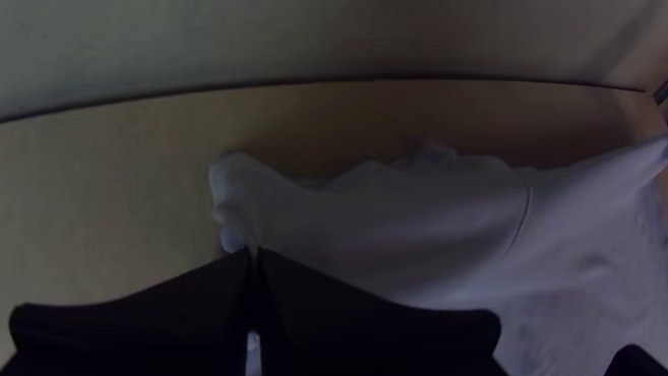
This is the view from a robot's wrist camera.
(1) Determine whether the spot at (217, 44) is located at a distance greater than 47 centimeters from the camera. Return JSON.
Solution: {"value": false}
(2) Which is the more faraway one, the spot at (370, 151) or the spot at (531, 105)? Return JSON.
Solution: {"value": "spot at (531, 105)"}
(3) Estimate depth: the spot at (50, 218). [cm] Roughly is fine. Return JSON.
Solution: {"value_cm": 17}
